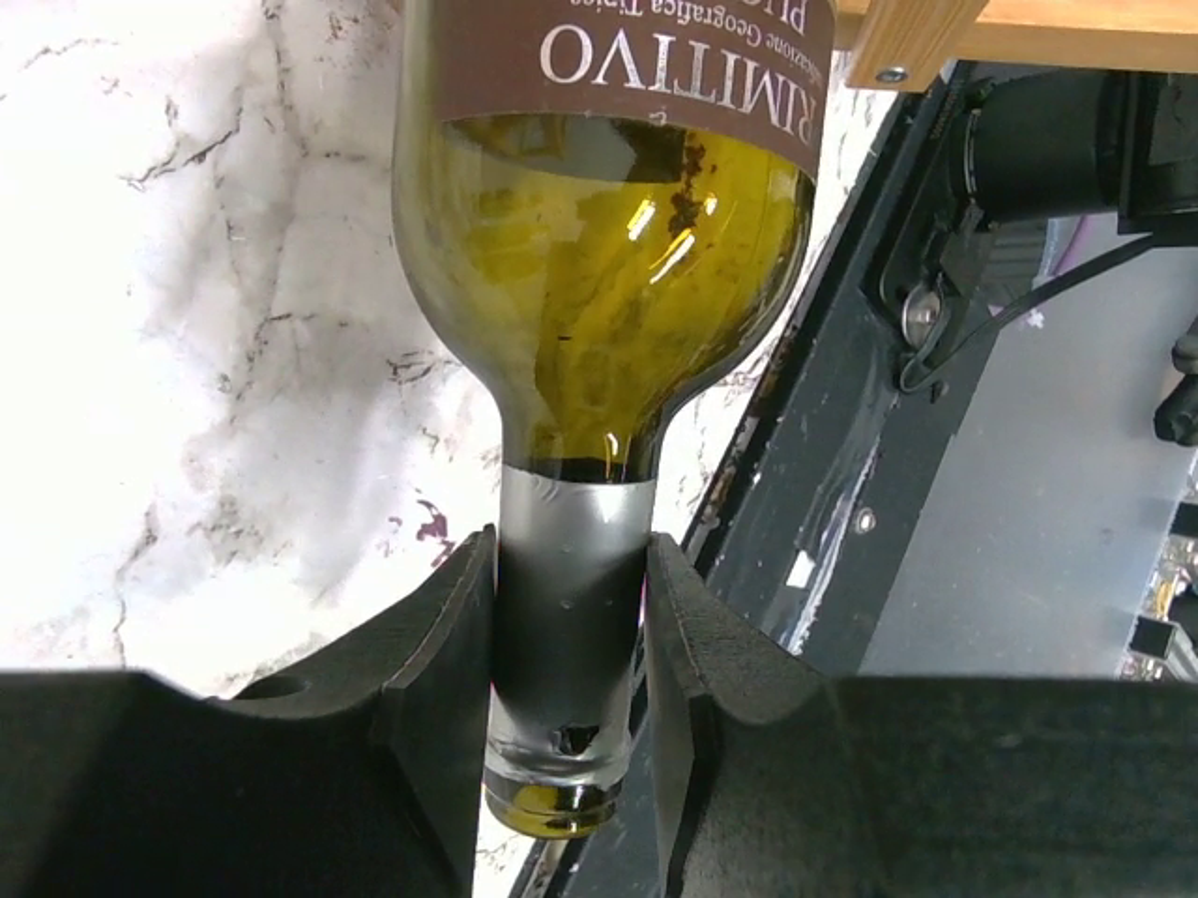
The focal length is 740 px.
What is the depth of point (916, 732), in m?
0.033
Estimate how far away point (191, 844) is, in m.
0.030
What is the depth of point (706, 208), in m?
0.108
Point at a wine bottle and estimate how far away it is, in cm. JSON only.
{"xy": [605, 178], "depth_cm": 10.4}
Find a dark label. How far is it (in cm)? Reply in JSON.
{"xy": [734, 66], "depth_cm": 10.3}
